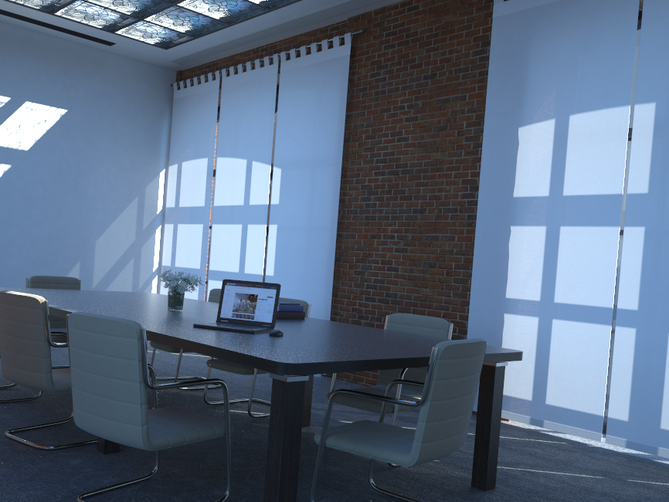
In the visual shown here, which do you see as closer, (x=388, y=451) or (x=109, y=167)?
(x=388, y=451)

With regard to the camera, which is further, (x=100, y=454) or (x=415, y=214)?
(x=415, y=214)

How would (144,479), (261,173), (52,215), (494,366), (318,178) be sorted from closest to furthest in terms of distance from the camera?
(144,479)
(494,366)
(318,178)
(261,173)
(52,215)

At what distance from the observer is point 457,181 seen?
6.48 meters

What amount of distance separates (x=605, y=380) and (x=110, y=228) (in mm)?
7093

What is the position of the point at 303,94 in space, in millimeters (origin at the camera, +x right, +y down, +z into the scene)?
(-367, -1826, 8109)

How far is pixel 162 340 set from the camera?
3422mm

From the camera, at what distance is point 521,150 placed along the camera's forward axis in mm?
5923

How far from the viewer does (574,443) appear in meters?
5.23

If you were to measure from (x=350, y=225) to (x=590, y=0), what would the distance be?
3.17m

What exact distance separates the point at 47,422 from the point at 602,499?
361cm

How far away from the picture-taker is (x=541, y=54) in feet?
19.2

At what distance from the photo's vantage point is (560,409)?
5.47 meters

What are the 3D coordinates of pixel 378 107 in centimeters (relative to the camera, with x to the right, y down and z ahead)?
(46, -151, 731)

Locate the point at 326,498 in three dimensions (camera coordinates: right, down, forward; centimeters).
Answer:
(-4, 130, 353)

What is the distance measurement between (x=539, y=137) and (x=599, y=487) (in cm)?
293

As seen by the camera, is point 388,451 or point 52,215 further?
point 52,215

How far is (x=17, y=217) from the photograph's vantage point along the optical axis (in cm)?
891

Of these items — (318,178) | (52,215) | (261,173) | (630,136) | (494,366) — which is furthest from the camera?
(52,215)

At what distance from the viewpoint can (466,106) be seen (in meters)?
6.48

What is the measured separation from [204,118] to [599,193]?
5.93 metres

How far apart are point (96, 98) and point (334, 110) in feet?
12.7

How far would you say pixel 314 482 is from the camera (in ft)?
10.7
